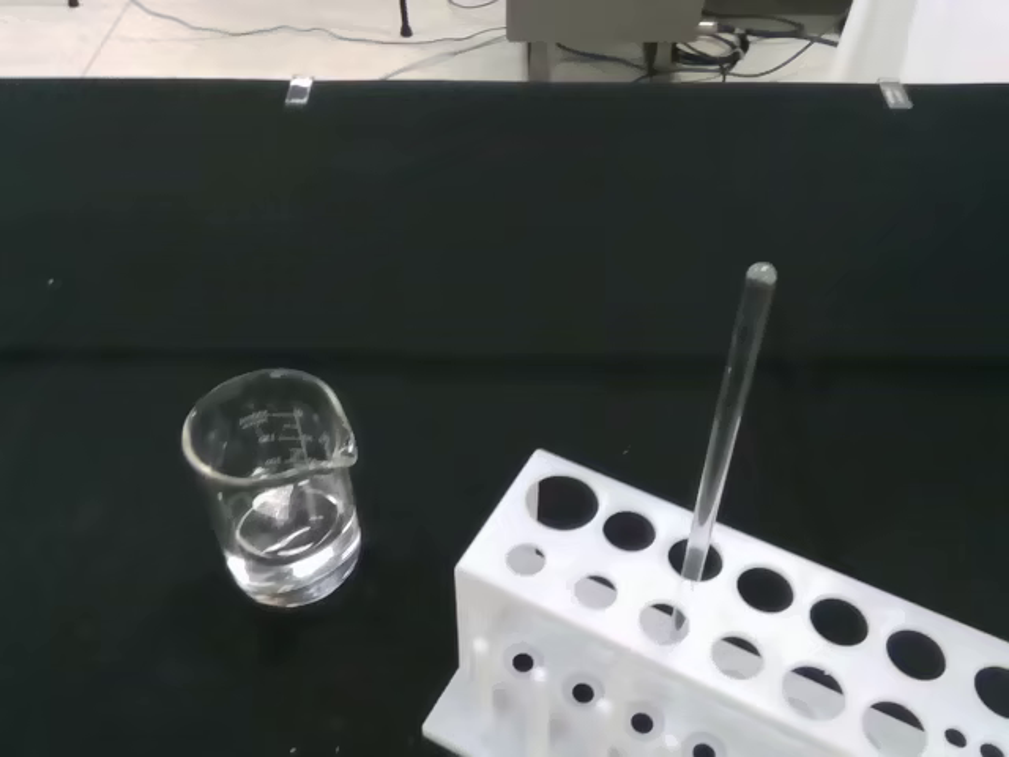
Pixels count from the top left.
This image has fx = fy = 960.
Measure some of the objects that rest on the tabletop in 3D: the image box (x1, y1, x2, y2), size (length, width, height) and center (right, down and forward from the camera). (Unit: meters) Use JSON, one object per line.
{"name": "clear glass beaker", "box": [181, 369, 361, 607], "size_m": [0.068, 0.066, 0.097], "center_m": [-0.105, 0.055, 0.455]}

